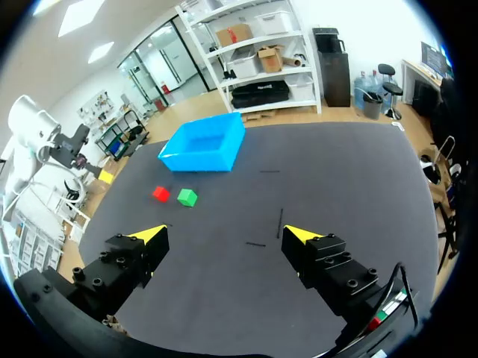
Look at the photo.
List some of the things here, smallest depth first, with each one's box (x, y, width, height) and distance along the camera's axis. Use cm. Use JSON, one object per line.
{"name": "green cube", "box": [178, 189, 19, 18], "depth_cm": 34.9}
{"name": "red cube", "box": [152, 186, 18, 16], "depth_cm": 39.8}
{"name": "blue plastic bin", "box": [158, 113, 87, 59], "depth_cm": 50.2}
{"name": "cardboard box", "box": [258, 45, 25, 28], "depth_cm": 119.1}
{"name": "white metal shelf", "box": [220, 65, 91, 23], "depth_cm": 125.7}
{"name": "white storage bin", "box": [228, 45, 33, 33], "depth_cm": 128.8}
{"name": "white storage bin", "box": [285, 74, 29, 27], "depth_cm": 139.7}
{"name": "white metal shelf", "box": [234, 99, 83, 14], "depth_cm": 158.9}
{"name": "black case", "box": [232, 81, 57, 27], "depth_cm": 172.6}

